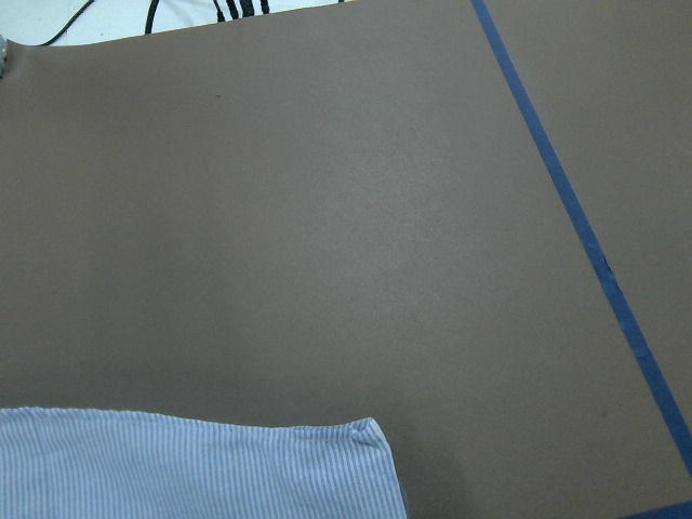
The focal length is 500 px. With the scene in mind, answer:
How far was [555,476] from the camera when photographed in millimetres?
247

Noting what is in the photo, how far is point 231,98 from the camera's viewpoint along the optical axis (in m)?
0.366

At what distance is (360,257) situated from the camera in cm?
30.5

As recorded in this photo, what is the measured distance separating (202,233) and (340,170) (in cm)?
9.8

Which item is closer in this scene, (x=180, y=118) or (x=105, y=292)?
(x=105, y=292)

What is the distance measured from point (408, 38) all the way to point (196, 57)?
0.165 metres

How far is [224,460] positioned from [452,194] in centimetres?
20.7

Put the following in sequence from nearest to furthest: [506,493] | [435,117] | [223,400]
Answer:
[506,493] → [223,400] → [435,117]

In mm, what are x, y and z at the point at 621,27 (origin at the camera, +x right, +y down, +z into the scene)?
(213, -179, 388)

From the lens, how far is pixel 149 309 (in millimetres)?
294

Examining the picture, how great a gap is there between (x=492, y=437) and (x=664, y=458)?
8.5 centimetres

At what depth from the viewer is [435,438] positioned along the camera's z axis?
0.845ft

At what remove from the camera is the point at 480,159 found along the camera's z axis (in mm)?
336

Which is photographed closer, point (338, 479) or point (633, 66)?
point (338, 479)

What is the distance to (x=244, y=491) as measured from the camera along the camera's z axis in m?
0.247

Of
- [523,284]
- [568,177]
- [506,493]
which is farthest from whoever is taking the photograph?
[568,177]

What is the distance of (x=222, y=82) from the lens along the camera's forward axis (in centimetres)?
37.4

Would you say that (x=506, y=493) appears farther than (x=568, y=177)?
No

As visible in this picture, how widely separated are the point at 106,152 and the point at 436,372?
0.871ft

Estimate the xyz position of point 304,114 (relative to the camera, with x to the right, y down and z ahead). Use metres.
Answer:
(-0.031, -0.103, 0.358)

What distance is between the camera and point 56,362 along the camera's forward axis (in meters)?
0.282

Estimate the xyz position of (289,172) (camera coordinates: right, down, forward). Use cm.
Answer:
(-3.9, -5.7, 33.5)

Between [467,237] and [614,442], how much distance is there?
13.5 centimetres
